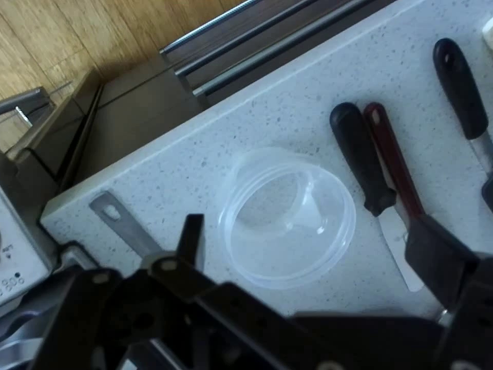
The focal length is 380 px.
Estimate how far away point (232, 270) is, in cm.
39.5
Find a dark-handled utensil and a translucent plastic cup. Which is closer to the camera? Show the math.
Dark-handled utensil: pixel (347, 124), depth ~ 33.9 cm
Translucent plastic cup: pixel (288, 214), depth ~ 38.3 cm
Comparison: 33.9 < 38.3
Closer: dark-handled utensil
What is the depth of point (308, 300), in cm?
44.1
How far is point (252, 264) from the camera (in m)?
0.33
